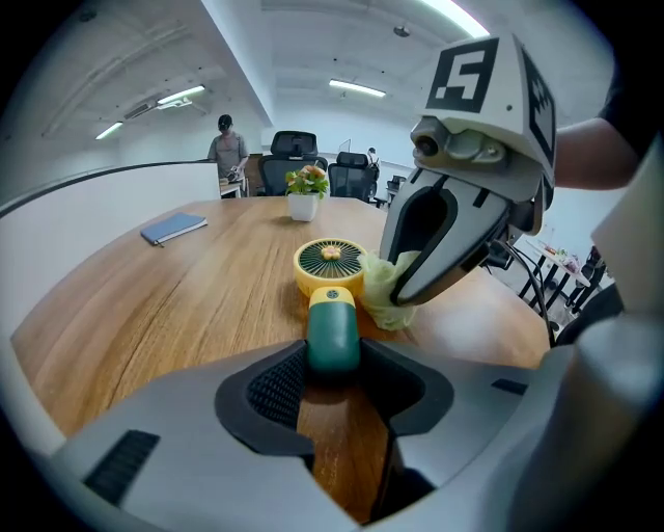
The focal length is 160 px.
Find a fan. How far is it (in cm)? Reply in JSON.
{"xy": [326, 261], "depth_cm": 13.8}
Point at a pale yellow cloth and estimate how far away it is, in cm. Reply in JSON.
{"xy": [381, 274], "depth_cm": 11.6}
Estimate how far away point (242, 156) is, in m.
1.736
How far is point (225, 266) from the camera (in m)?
0.201
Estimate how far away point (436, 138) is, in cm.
7.7
